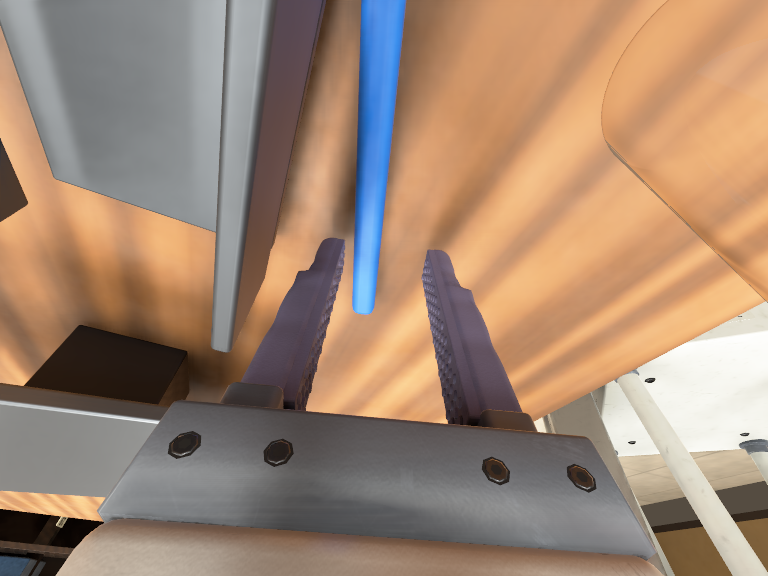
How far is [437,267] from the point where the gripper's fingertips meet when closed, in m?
0.032

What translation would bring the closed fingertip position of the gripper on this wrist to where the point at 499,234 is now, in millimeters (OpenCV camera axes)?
(61, -13, 4)

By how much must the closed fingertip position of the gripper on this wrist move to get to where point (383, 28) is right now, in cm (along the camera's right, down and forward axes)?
(0.0, -6.7, -6.5)

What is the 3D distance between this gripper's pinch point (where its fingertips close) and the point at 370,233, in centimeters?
1.6

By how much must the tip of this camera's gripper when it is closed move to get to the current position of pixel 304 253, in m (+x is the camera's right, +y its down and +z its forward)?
(-0.046, -0.005, 0.021)

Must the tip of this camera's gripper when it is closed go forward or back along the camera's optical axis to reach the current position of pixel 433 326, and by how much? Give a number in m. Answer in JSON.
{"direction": "back", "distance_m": 0.041}

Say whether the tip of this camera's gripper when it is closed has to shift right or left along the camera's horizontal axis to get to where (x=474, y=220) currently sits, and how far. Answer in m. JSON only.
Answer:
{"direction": "right", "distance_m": 0.046}

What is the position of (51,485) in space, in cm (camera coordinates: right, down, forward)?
(-27.4, 16.3, 26.8)

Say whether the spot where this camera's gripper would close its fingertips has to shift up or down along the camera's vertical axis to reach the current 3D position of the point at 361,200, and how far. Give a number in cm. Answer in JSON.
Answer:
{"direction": "up", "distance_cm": 2.4}

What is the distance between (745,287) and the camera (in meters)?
0.187

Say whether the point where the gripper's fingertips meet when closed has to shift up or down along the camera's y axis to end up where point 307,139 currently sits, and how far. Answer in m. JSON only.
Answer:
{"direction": "up", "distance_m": 0.050}

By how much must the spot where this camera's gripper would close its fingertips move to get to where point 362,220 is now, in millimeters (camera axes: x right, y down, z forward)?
(-10, -17, -14)

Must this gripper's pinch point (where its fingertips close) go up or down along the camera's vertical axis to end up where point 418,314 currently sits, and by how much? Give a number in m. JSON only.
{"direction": "down", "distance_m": 0.033}

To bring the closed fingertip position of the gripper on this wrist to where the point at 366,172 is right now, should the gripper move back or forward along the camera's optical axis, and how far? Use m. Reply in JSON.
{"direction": "back", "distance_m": 0.031}

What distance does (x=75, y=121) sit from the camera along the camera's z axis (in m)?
0.130

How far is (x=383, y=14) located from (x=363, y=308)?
139 millimetres

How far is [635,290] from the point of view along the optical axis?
0.637ft

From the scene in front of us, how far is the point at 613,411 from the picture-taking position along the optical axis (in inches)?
26.99
